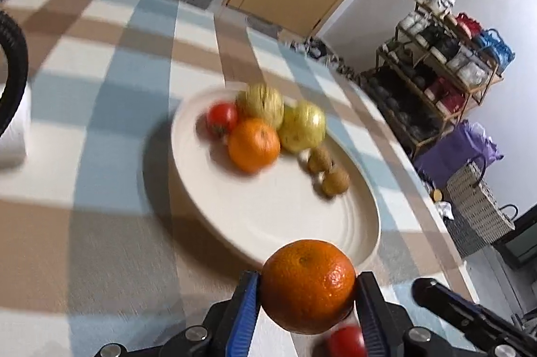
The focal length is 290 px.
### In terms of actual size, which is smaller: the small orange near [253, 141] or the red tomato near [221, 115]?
red tomato

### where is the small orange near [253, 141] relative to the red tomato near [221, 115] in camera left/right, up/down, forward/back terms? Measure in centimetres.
2.8 right / 2.4 down / 0.9 back

